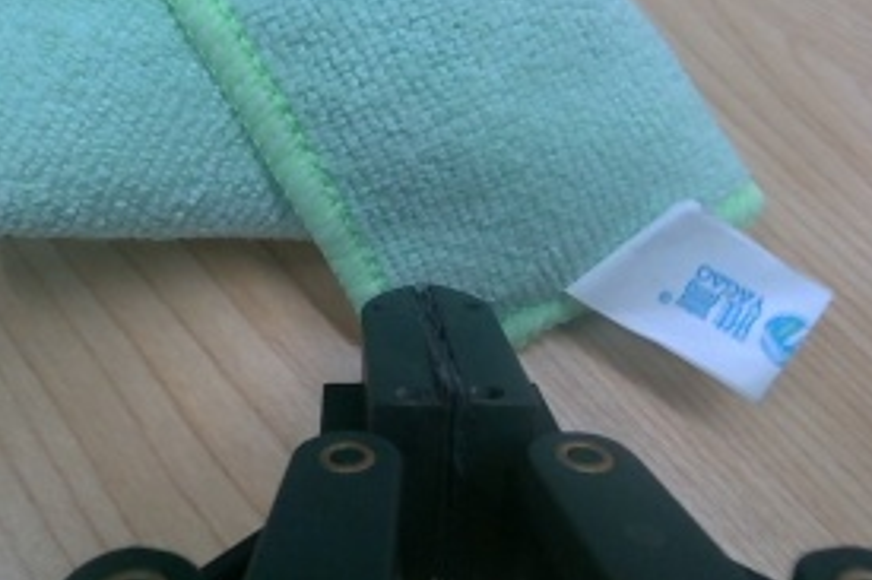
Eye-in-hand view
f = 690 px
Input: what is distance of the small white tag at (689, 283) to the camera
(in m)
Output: 0.11 m
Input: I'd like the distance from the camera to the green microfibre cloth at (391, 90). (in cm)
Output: 11 cm
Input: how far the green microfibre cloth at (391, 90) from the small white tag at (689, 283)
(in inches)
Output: 2 in
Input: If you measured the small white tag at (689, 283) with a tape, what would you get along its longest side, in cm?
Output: 3 cm
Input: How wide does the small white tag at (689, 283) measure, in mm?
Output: 20 mm
